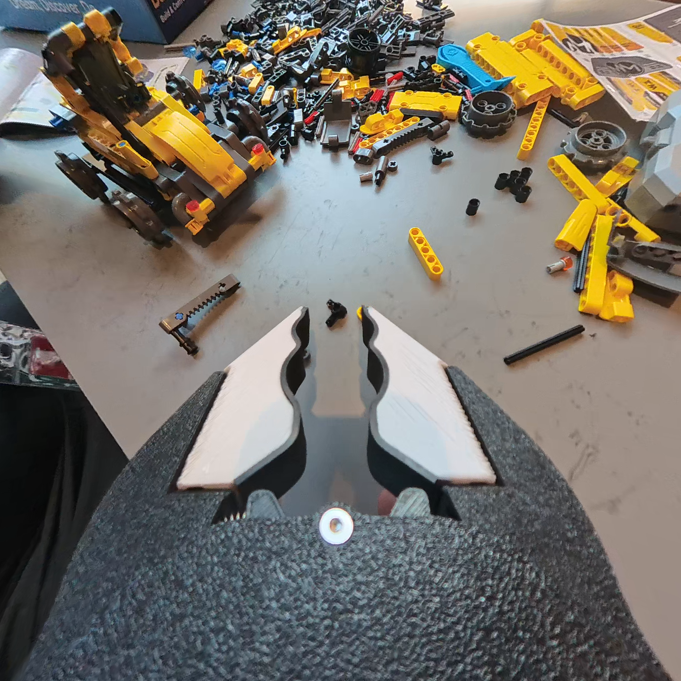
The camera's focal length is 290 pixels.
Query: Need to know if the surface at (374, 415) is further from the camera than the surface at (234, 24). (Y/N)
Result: N
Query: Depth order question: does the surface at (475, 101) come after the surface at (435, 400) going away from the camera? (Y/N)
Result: Y
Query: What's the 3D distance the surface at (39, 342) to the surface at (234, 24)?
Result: Somewhere around 0.420 m.
